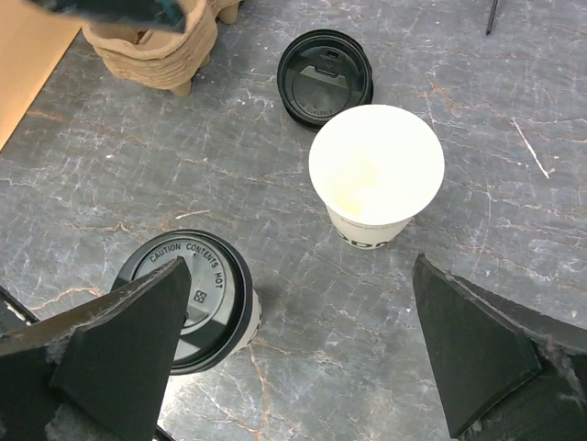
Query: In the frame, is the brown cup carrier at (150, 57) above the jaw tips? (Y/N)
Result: Y.
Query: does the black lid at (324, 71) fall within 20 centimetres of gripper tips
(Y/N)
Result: N.
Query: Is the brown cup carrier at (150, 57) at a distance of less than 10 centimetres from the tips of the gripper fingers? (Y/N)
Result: N.
